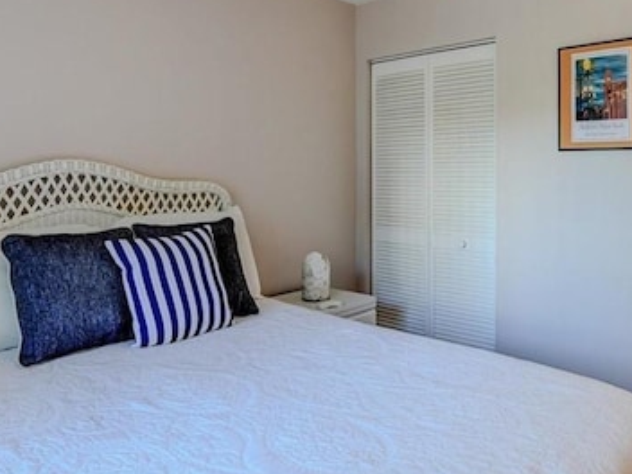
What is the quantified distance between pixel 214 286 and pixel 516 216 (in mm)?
1638

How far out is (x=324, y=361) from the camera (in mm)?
1868

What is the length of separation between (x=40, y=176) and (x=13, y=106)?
0.29 m

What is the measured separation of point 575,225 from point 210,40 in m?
2.07

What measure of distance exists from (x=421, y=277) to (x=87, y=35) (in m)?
2.25

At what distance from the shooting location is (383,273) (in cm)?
371

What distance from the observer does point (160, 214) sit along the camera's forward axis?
265cm

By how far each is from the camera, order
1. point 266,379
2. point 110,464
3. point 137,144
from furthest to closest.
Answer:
point 137,144, point 266,379, point 110,464

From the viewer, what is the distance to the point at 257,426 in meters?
1.42

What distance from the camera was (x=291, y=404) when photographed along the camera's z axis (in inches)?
60.7

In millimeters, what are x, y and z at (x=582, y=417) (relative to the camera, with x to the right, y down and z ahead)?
(662, 444, 1409)

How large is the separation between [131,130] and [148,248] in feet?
2.53

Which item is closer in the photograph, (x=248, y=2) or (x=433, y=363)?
(x=433, y=363)

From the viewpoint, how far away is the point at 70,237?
6.84 ft

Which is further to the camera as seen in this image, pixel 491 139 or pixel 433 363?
pixel 491 139

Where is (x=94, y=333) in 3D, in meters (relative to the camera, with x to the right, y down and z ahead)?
(-0.74, 0.32, 2.00)

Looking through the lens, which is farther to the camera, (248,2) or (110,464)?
(248,2)

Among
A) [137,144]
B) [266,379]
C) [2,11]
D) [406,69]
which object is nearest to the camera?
[266,379]

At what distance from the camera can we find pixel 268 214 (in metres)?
3.27

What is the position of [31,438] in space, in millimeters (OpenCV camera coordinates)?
(-646, 455, 1384)

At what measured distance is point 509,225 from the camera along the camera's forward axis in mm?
2985

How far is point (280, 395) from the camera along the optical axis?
160 cm

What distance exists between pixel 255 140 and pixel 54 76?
3.59 ft
